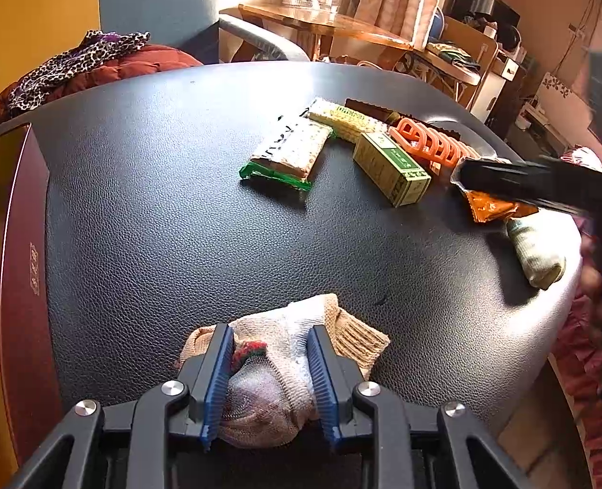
The orange plastic rack located at x=428, y=144 and the cracker pack located at x=290, y=154: which is further from the camera?
=> the orange plastic rack
dist the yellow wafer pack located at x=343, y=118 to the rolled cream sock located at x=276, y=346, in cm? A rough figure will do. Write numbers in words.
=> twenty-five centimetres
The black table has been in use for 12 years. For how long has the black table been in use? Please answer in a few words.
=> 12 years
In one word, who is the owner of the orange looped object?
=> Unknown
Estimate how far from the lens the yellow wafer pack located at x=343, y=118 is. Measure in cm. A rough figure will do. Write numbers in words.
=> twenty-nine centimetres
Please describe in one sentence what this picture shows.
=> A gripper is positioned around a bundled piece of fabric on a black table, with several small packages and an orange looped object lying farther back.
